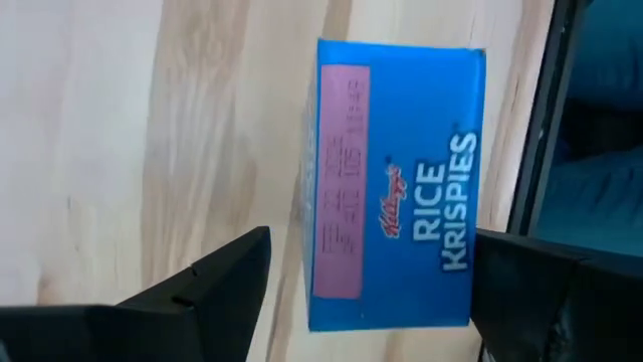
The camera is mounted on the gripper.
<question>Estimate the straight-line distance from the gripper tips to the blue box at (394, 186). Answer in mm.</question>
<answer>41 millimeters</answer>
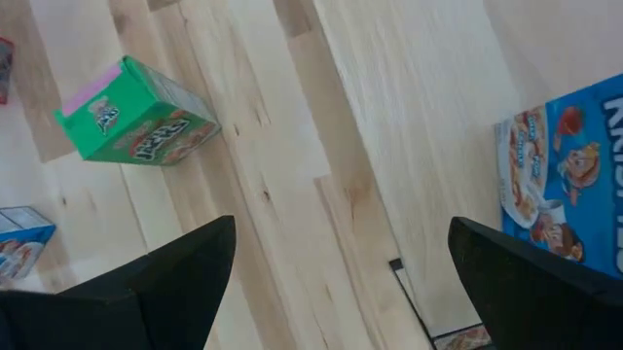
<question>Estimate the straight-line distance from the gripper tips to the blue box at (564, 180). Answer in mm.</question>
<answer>90 millimeters</answer>
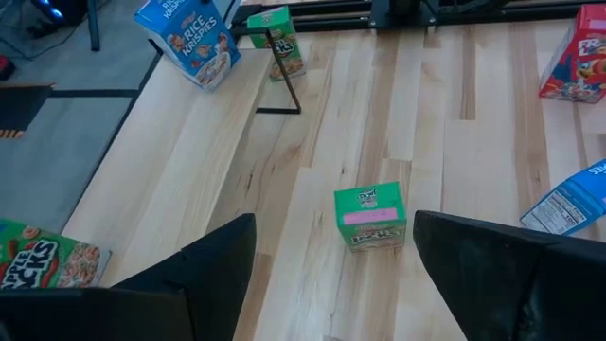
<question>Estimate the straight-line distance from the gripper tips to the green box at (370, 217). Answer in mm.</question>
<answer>217 millimeters</answer>
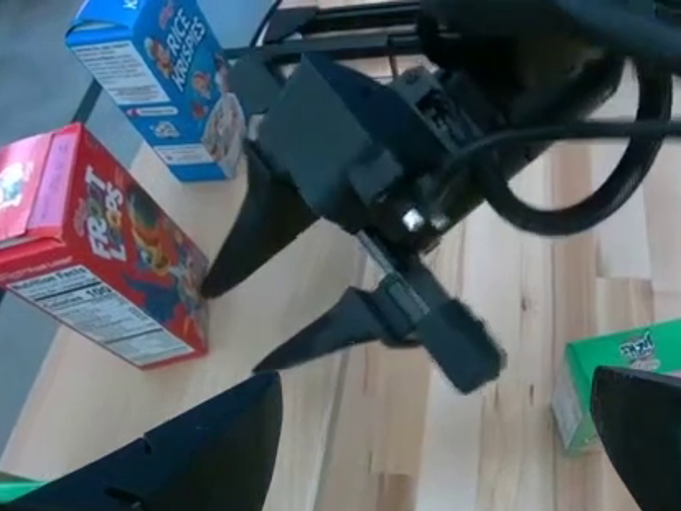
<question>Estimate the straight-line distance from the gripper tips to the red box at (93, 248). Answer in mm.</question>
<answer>196 millimeters</answer>
